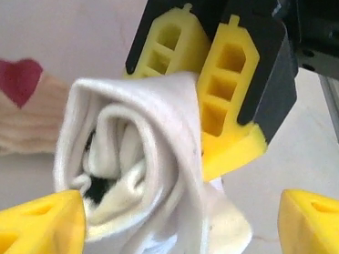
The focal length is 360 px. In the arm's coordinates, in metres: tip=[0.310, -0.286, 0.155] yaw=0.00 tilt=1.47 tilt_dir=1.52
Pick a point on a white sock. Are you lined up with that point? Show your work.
White sock: at (138, 177)
Going straight down, the gripper lands at: (158, 243)
Gap right in the image ~ -0.014 m
Gap up in the image ~ 0.005 m
Image right, in the arm's axes = (cos(yaw), sin(yaw)) = (cos(0.00), sin(0.00)) = (1.000, 0.000)
Image up, in the arm's axes = (-sin(yaw), cos(yaw)) = (0.000, 1.000)
Move = gap right * image right + gap up * image up = -0.014 * (1.000, 0.000) + 0.005 * (0.000, 1.000) = (-0.014, 0.005) m
Goal = tip + move = (0.310, -0.286) + (-0.014, 0.005) = (0.296, -0.281) m
Distance to move = sqrt((-0.014)**2 + 0.005**2) = 0.015 m
Lined up (within 0.02 m)? 0.015 < 0.02, so yes
